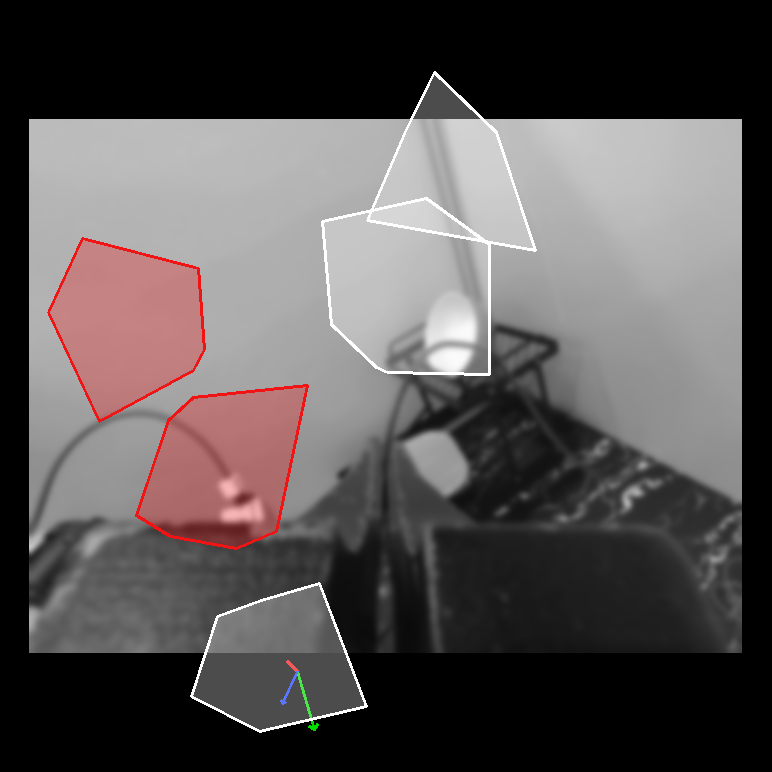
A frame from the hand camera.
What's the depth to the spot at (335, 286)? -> About 0.810 meters
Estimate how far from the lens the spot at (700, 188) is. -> About 0.465 meters
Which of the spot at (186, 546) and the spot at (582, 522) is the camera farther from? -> The spot at (582, 522)
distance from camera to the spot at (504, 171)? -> About 0.694 meters
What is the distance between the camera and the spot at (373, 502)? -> About 0.090 meters
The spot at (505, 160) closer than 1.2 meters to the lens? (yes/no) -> Yes
